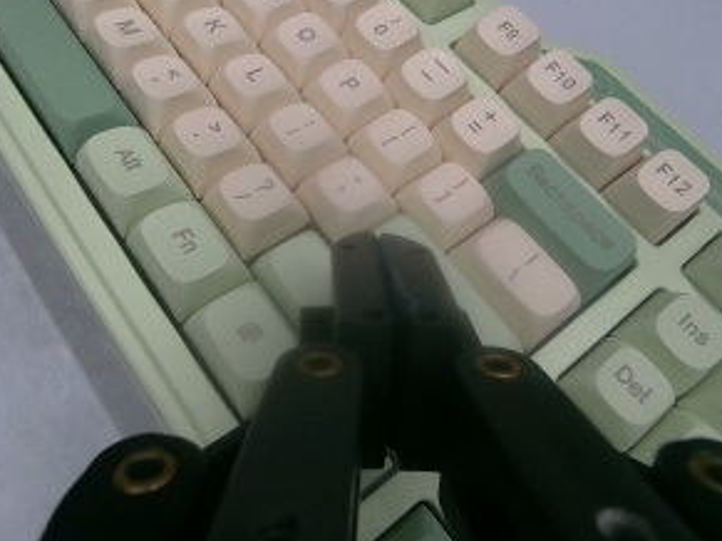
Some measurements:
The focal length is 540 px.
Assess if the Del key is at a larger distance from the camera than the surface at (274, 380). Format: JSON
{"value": true}
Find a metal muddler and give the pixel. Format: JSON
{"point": null}
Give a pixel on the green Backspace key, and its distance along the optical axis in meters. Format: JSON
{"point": [559, 222], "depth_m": 0.123}
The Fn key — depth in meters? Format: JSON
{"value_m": 0.107}
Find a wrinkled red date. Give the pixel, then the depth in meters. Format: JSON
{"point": null, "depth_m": null}
